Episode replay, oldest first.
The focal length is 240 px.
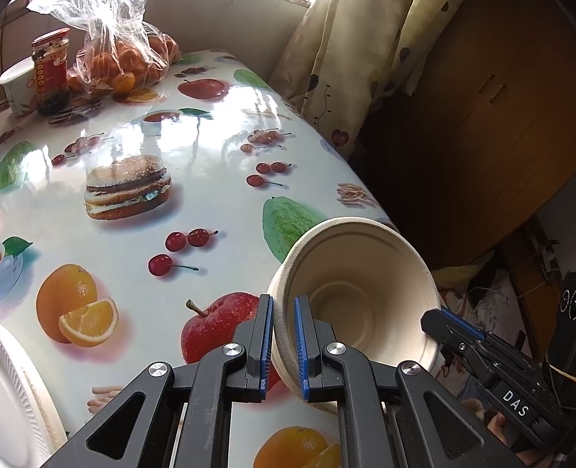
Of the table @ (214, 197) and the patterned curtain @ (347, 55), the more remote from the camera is the patterned curtain.
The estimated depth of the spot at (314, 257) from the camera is 15.8 centimetres.
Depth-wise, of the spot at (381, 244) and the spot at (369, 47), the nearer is the spot at (381, 244).
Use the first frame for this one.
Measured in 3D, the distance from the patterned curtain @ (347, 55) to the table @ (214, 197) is 43.9 centimetres.
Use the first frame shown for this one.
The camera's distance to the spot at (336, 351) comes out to 7.7 centimetres.
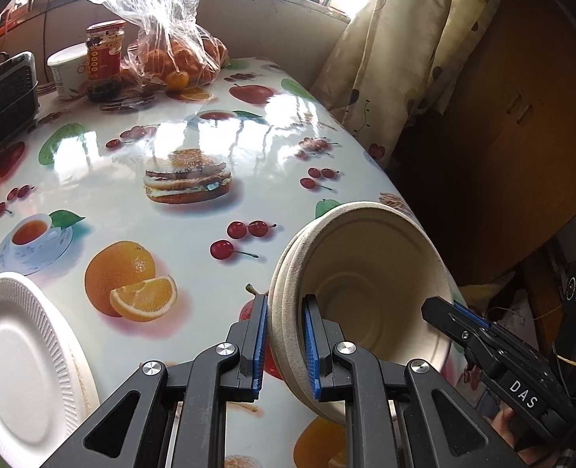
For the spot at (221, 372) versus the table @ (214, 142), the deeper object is the table @ (214, 142).
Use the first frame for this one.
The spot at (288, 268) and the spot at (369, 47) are 52.1 centimetres apart.
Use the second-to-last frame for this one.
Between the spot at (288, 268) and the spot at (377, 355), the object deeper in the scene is the spot at (377, 355).
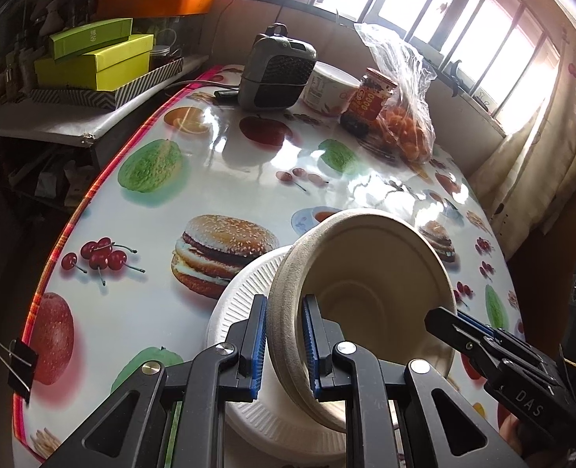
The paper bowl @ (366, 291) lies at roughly 16.8 centimetres from the camera.
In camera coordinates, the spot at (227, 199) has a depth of 23.8 centimetres.
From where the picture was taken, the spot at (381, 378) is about 6.1 centimetres away.
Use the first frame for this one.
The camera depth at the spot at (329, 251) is 16.4 centimetres.
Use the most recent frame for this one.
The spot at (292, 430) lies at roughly 11.6 centimetres from the camera.
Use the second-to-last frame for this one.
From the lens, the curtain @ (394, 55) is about 39.3 centimetres away.
